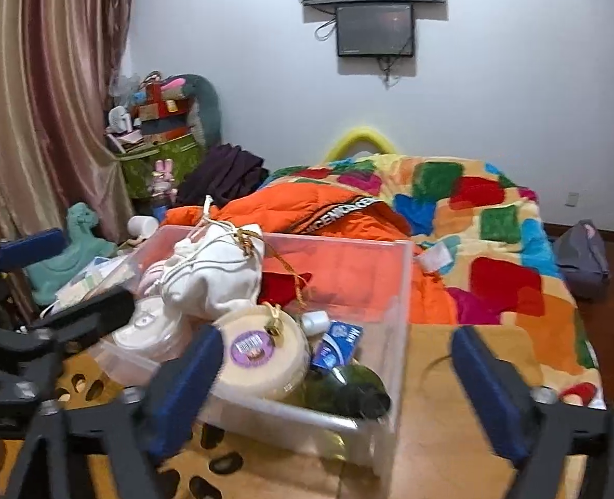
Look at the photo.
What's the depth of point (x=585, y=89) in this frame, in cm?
Roughly 107.4 centimeters from the viewpoint.
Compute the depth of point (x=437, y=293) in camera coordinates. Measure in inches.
It's roughly 16.5 inches from the lens.
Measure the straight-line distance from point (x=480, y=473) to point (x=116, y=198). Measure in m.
They're about 2.082 meters apart.
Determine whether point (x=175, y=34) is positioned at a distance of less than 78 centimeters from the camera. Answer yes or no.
No
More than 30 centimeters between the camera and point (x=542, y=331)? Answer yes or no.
Yes
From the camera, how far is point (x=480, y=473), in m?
It's about 0.152 meters away.
